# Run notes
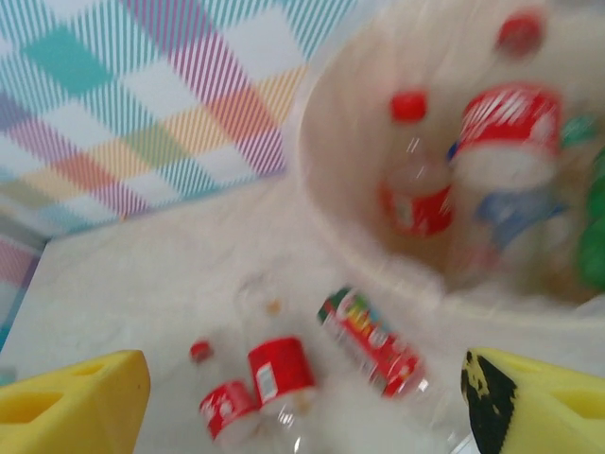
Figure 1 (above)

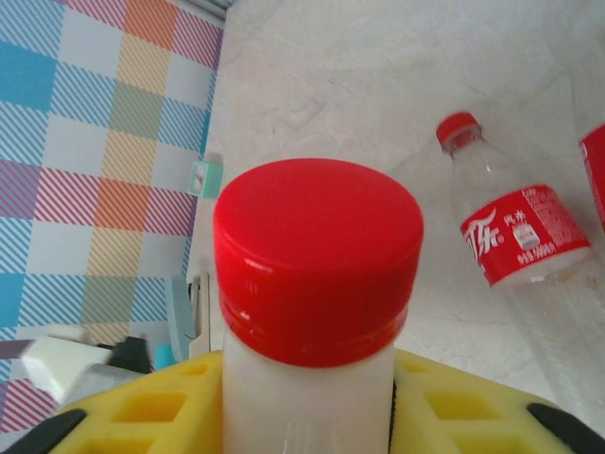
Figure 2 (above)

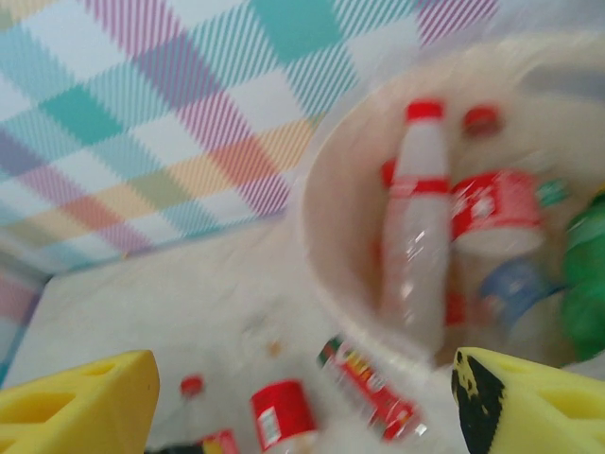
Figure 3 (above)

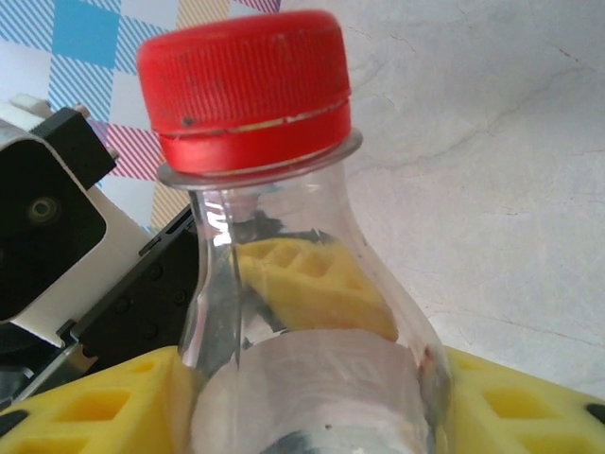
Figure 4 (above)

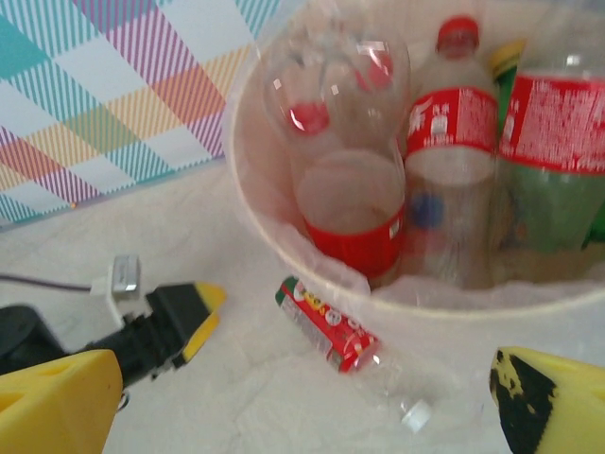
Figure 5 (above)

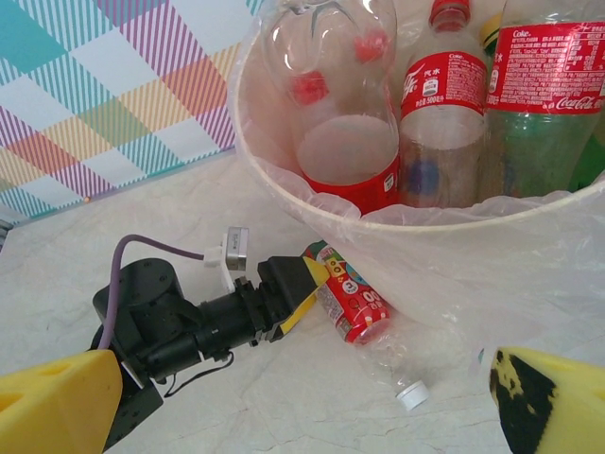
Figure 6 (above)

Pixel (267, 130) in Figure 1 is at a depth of 0.616 metres.
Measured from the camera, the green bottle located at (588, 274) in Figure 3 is 0.239 metres away.
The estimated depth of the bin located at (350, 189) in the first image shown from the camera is 0.289 metres.
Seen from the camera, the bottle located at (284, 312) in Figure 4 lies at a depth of 0.074 metres.
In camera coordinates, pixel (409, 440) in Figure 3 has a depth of 0.420 metres.
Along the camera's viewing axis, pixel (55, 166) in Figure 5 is 0.683 metres out.
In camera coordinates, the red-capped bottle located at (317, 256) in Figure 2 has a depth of 0.055 metres.
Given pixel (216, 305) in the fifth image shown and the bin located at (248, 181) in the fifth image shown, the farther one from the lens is pixel (216, 305) in the fifth image shown.
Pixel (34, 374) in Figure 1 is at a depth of 0.666 metres.
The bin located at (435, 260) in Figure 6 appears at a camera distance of 0.174 metres.
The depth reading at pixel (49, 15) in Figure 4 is 0.552 metres.
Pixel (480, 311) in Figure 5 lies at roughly 0.144 metres from the camera.
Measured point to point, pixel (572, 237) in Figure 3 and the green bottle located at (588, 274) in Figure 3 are 0.037 metres apart.
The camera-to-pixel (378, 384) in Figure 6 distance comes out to 0.416 metres.
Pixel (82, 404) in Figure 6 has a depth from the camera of 0.079 metres.
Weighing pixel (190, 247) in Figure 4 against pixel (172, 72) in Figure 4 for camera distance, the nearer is pixel (172, 72) in Figure 4.
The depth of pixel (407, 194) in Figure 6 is 0.313 metres.
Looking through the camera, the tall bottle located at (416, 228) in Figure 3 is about 0.288 metres away.
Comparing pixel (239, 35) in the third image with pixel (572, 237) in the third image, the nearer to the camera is pixel (572, 237) in the third image.
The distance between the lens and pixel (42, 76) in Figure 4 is 0.564 metres.
